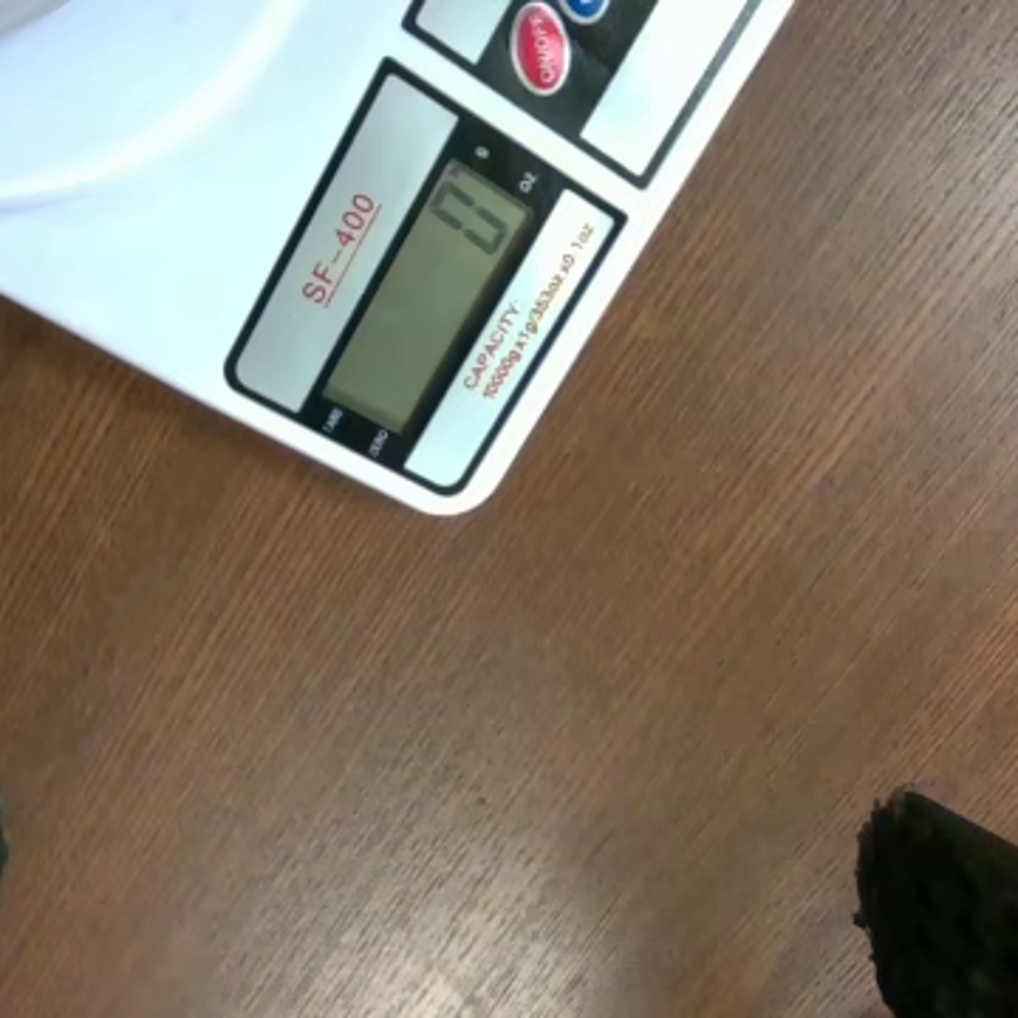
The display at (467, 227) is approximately 18 millimetres in width.
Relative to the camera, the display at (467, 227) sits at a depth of 179 millimetres.
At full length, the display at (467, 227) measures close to 51 millimetres.
